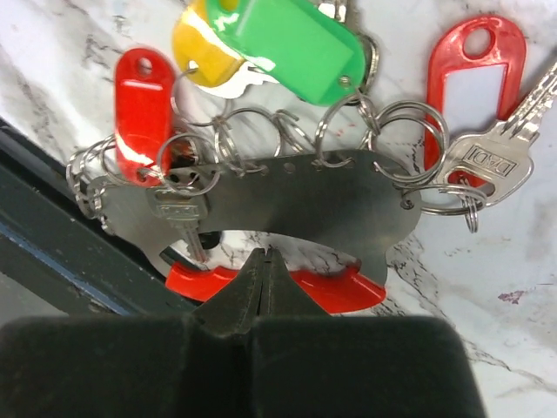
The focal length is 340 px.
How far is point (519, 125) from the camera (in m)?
0.093
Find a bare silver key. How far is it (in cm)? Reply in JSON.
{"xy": [493, 156], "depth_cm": 10.0}
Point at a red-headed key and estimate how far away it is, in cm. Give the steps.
Location: (144, 78)
Edge pixels: (144, 48), (144, 185)
Size in pixels = 185 − 48 = 137 px
Actual size ≈ 5.0 cm
Depth = focal length × actual size / size in pixels = 340 × 5.0 / 137 = 12.4 cm
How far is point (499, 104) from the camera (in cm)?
9.2
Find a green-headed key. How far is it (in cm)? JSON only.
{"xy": [297, 43], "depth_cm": 9.3}
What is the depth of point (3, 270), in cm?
26.4
